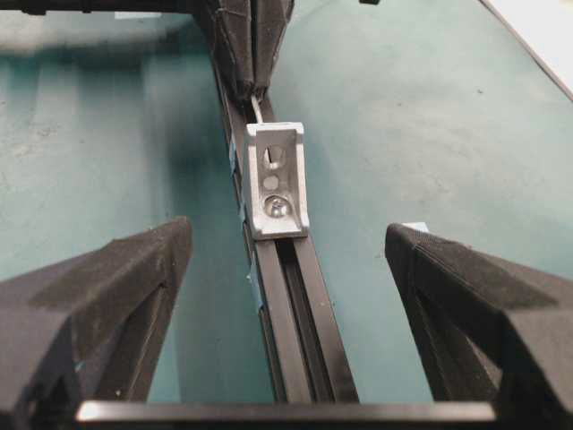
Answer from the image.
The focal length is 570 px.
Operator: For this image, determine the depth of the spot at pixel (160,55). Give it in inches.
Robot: 12.9 in
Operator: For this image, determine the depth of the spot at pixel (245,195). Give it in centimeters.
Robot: 20.1 cm
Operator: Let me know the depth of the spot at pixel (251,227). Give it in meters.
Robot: 0.195 m
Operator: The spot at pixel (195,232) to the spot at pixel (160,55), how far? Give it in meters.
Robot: 0.138 m
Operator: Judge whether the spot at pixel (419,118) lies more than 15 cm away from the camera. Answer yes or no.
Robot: yes
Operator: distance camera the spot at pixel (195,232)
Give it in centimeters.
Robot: 23.7 cm
